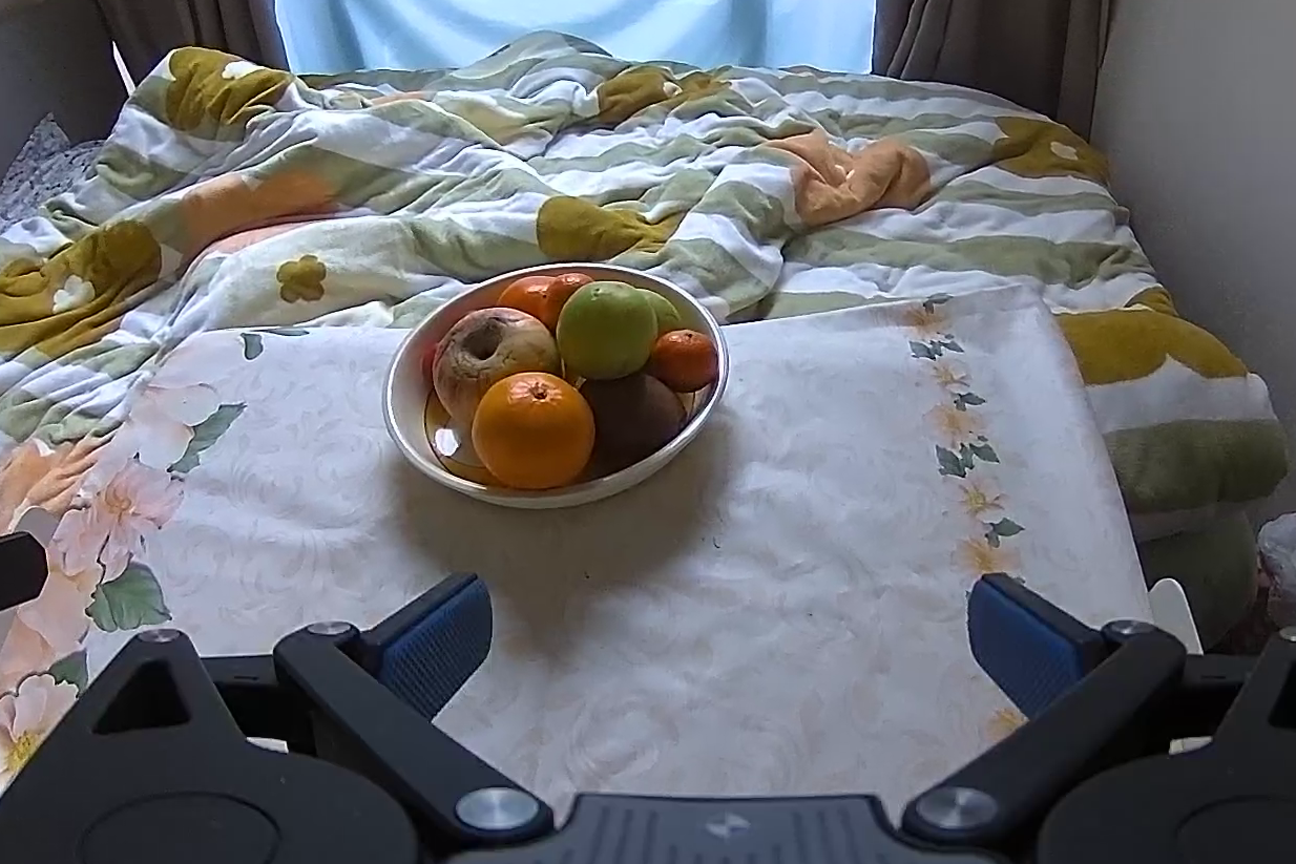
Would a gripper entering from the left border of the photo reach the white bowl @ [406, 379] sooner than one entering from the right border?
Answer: yes
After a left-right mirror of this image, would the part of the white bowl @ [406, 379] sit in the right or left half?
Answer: right
